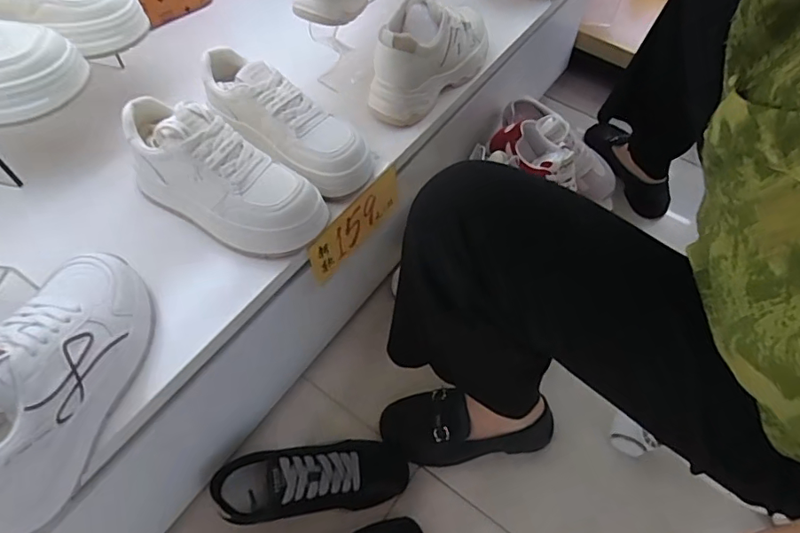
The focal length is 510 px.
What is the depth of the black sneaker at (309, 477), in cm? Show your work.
Opposite edges: (209, 494), (409, 467)
True size parallel to the image plane ≈ 25.5 cm
Size in the image = sqrt((409 - 209)^2 + (494 - 467)^2) = 202 px
Depth = focal length * true size / size in the image = 510 * 25.5 / 202 = 64.4 cm
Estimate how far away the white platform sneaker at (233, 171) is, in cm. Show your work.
Opposite edges: (122, 109), (308, 244)
True size parallel to the image plane ≈ 24.4 cm
Size in the image = sqrt((308 - 122)^2 + (244 - 109)^2) = 230 px
Depth = focal length * true size / size in the image = 510 * 24.4 / 230 = 54.1 cm
